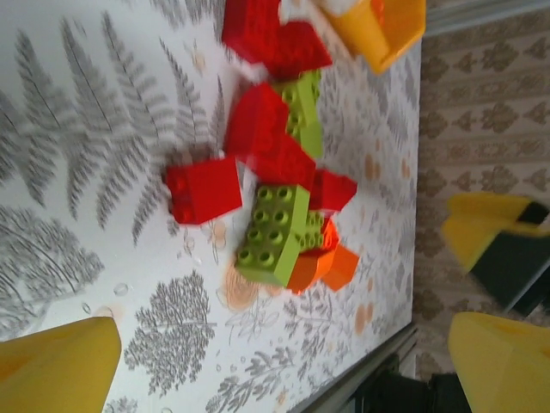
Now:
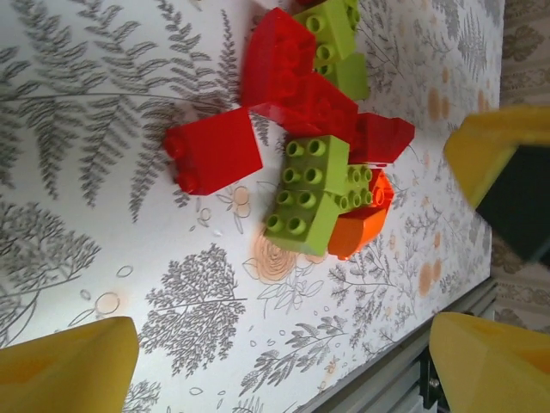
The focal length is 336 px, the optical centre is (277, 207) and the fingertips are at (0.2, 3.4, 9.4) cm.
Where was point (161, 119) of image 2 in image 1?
[164, 158]
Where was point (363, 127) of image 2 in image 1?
[319, 181]
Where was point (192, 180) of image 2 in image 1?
[187, 211]
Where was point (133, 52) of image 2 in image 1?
[149, 102]
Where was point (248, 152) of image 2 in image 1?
[233, 192]
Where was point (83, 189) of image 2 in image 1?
[97, 212]
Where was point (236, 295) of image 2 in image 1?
[208, 320]
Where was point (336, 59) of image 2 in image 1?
[302, 125]
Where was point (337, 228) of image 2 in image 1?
[297, 264]
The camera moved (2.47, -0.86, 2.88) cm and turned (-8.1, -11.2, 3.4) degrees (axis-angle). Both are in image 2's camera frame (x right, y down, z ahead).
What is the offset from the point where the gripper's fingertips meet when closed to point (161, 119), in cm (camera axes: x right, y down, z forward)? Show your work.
In image 1: (164, 158)
Lens distortion: small
With the camera's turn undone = (164, 158) rotated by (8.1, 11.2, -3.4) degrees = (227, 116)
Disparity in x = 227 - 161 = 66 px
Pixels from centre = 227 - 277 = -50 px
Depth = (focal length · move right - pixels from centre · move ahead) / disparity = (336 · 2.47 - (-50) · 2.88) / 66 = (829.92 - (-144)) / 66 = 973.92 / 66 = 14.8 cm
Right of the camera = (x - centre x) · depth / focal length = (161 - 277) · 14.8 / 336 = -5.1 cm
Down from the camera = (y - centre y) · depth / focal length = (119 - 207) · 14.8 / 336 = -3.9 cm
Offset = (right, down, depth) - fingertips = (-5.1, -3.9, 14.8) - (0.2, 3.4, 9.4) = (-5.3, -7.3, 5.4) cm
Between the fingers? no
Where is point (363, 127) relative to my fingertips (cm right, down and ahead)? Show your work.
In image 1: (319, 181)
Lens distortion: small
With the camera's turn undone = (319, 181) rotated by (8.1, 11.2, -3.4) degrees = (387, 125)
Disparity in x = 387 - 363 = 24 px
Pixels from centre = 387 - 277 = 110 px
Depth = (focal length · move right - pixels from centre · move ahead) / disparity = (336 · 2.47 - 110 · 2.88) / 24 = (829.92 - 316.8) / 24 = 513.12 / 24 = 21.4 cm
Right of the camera = (x - centre x) · depth / focal length = (363 - 277) · 21.4 / 336 = 5.5 cm
Down from the camera = (y - centre y) · depth / focal length = (127 - 207) · 21.4 / 336 = -5.1 cm
Offset = (right, down, depth) - fingertips = (5.5, -5.1, 21.4) - (0.2, 3.4, 9.4) = (5.3, -8.5, 12.0) cm
Between the fingers? no
